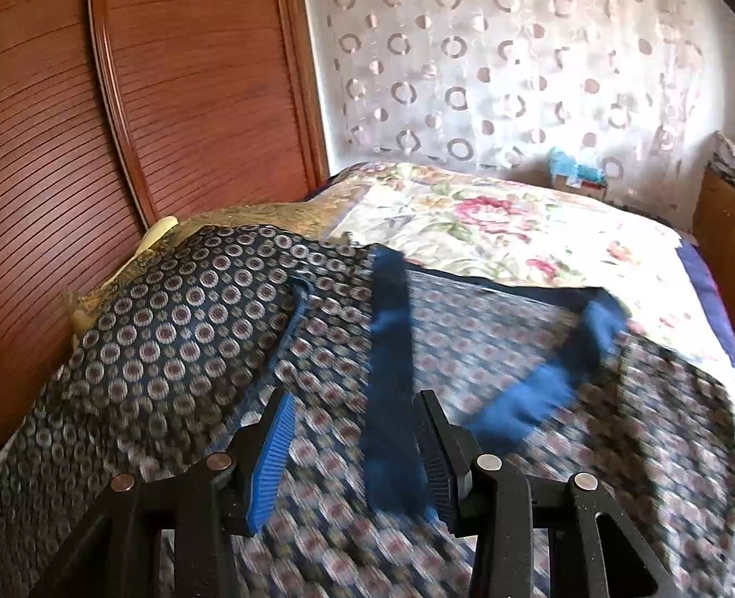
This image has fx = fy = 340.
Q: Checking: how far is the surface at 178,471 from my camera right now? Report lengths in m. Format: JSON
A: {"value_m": 0.172}
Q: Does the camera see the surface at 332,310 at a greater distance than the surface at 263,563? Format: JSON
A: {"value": true}
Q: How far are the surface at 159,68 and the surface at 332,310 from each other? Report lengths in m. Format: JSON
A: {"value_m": 0.799}
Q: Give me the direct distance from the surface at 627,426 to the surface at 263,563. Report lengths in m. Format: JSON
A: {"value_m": 0.234}
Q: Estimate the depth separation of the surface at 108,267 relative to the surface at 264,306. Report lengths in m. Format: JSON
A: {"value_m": 0.371}
